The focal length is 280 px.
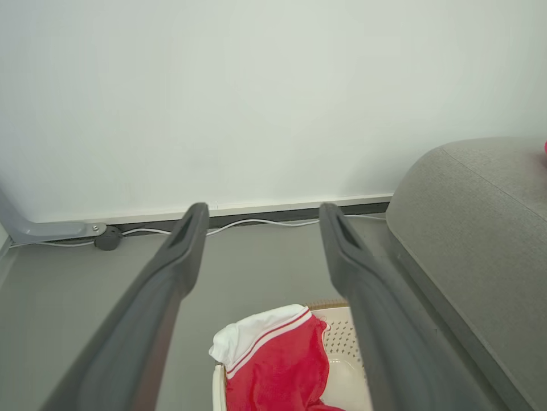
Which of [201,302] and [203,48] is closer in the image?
[203,48]

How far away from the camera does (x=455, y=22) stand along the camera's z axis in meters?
0.538

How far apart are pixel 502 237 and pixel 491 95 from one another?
1.450 feet

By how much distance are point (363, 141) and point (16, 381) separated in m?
0.794

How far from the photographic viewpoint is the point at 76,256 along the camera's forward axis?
571 millimetres

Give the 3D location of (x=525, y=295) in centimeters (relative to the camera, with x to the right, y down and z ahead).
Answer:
(33.5, 12.1, 38.0)

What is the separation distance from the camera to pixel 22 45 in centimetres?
36.5

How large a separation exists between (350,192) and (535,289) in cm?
44.0

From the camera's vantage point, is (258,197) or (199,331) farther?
(258,197)

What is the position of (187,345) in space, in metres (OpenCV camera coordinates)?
(-0.149, 0.243, 0.474)

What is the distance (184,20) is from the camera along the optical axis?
0.415m

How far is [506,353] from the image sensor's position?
404 millimetres

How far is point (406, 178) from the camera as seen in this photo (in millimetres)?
590

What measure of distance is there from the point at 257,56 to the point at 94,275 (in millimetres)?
535

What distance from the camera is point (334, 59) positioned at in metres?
0.525

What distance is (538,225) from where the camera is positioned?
382 millimetres

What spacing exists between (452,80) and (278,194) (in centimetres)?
46.4

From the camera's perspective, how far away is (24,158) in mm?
465

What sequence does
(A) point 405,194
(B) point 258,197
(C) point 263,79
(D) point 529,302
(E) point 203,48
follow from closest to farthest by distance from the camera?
(D) point 529,302
(E) point 203,48
(C) point 263,79
(A) point 405,194
(B) point 258,197

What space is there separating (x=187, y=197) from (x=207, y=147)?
0.135 m

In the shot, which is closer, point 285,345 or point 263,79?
point 285,345

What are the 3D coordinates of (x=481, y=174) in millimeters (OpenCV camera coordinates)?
(336, -50, 462)

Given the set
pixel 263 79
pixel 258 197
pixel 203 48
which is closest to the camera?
pixel 203 48
